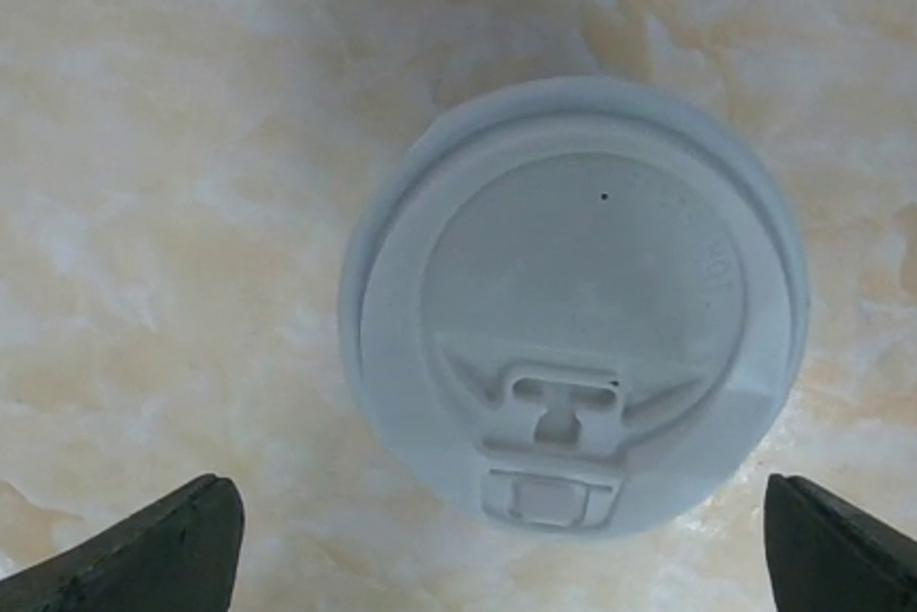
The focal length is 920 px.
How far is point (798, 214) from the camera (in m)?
0.260
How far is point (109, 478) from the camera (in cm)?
29.6
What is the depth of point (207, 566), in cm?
13.3
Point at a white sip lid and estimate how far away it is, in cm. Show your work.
Pixel: (574, 284)
Edges: (438, 494), (714, 119)
Apparent size = sqrt((714 - 438)**2 + (494 - 119)**2) = 466 px
Physical size ~ 8.4 cm
Distance from the camera = focal length * physical size / apparent size = 920 * 8.4 / 466 = 16.6 cm
